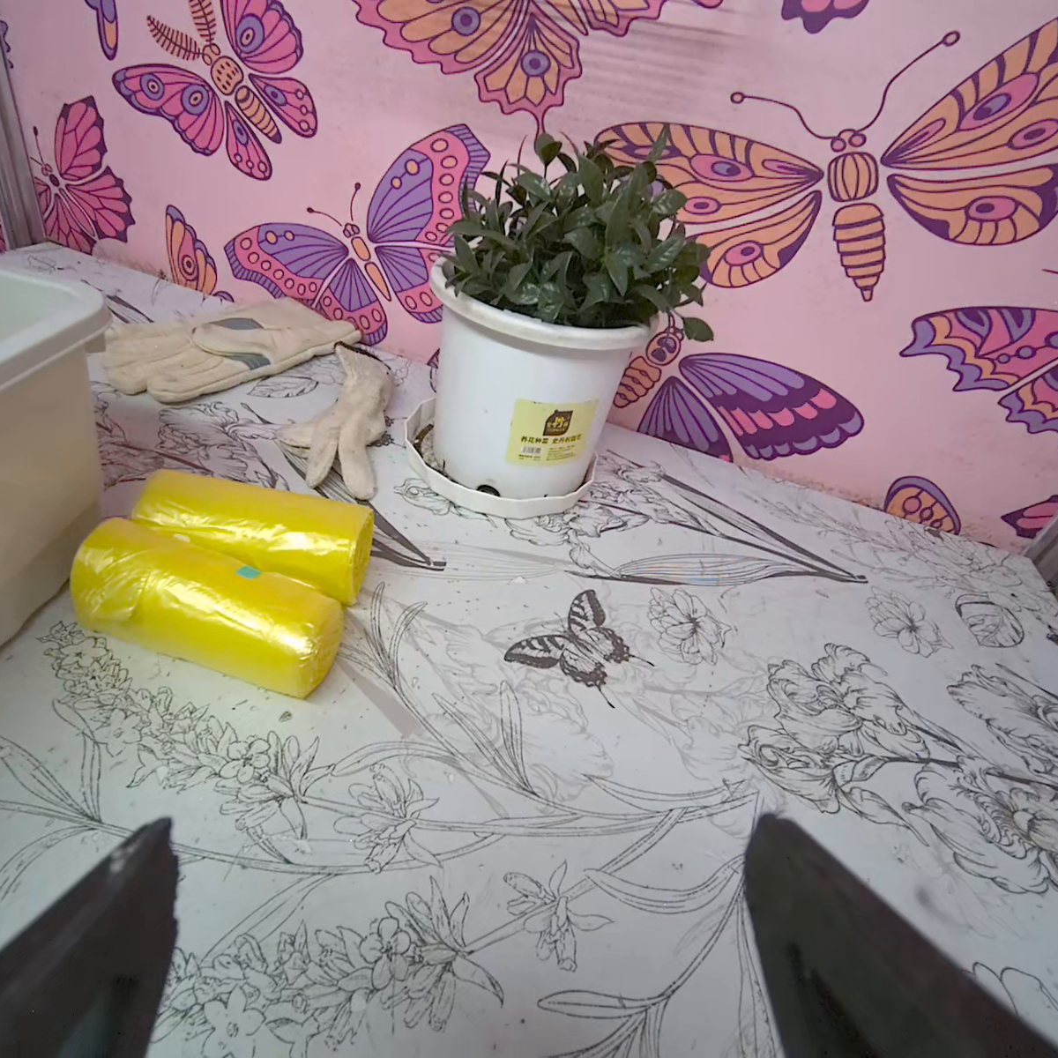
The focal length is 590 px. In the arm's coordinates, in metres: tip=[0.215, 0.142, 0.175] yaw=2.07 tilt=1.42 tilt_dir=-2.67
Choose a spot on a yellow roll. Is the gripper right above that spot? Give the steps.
Yellow roll: pixel (164, 592)
Going straight down, the gripper lands: below the image
Error right in the image ~ -0.133 m
Error up in the image ~ 0.172 m
Image right, in the arm's axes = (cos(yaw), sin(yaw)) = (cos(2.07), sin(2.07)) = (-0.479, 0.878)
Image up, in the arm's axes = (-sin(yaw), cos(yaw)) = (-0.878, -0.479)
Move = error right * image right + error up * image up = -0.133 * (-0.479, 0.878) + 0.172 * (-0.878, -0.479) = (-0.087, -0.199) m
New position = tip + move = (0.215, 0.142) + (-0.087, -0.199) = (0.128, -0.057) m
Length of the move = sqrt((-0.087)**2 + (-0.199)**2) = 0.217 m
Lined up (within 0.02 m)? 0.217 >= 0.02, so no
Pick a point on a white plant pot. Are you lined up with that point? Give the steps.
White plant pot: pixel (528, 376)
Going straight down, the gripper lands: below the image
Error right in the image ~ 0.049 m
Error up in the image ~ 0.330 m
Image right, in the arm's axes = (cos(yaw), sin(yaw)) = (cos(2.07), sin(2.07)) = (-0.479, 0.878)
Image up, in the arm's axes = (-sin(yaw), cos(yaw)) = (-0.878, -0.479)
Move = error right * image right + error up * image up = 0.049 * (-0.479, 0.878) + 0.330 * (-0.878, -0.479) = (-0.313, -0.115) m
New position = tip + move = (0.215, 0.142) + (-0.313, -0.115) = (-0.098, 0.027) m
Length of the move = sqrt((-0.313)**2 + (-0.115)**2) = 0.333 m
Lined up (within 0.02 m)? 0.333 >= 0.02, so no
